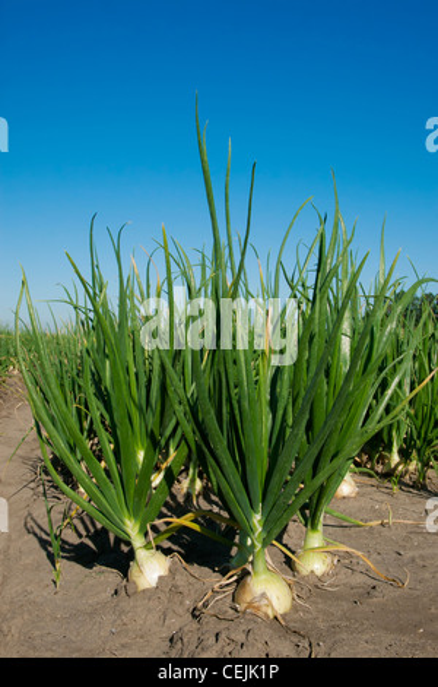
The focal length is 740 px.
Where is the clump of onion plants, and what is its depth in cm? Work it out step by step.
Position in the image: (266, 393)
Edge pixels: (253, 170), (266, 613)
Span in pixels = sqrt((266 - 253)^2 + (613 - 170)^2) = 443 px
Physical span ≈ 60.6 cm
Distance = focal length * physical span / span in pixels = 740 * 60.6 / 443 = 101.2 cm
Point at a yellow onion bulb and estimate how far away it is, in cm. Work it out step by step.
Position in the image: (264, 595)
Edge pixels: (235, 591), (292, 598)
Span in pixels = sqrt((292 - 235)^2 + (598 - 591)^2) = 57 px
Physical span ≈ 7.9 cm
Distance = focal length * physical span / span in pixels = 740 * 7.9 / 57 = 102.6 cm
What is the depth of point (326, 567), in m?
1.168
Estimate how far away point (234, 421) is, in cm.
102.1
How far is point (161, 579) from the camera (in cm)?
114.7
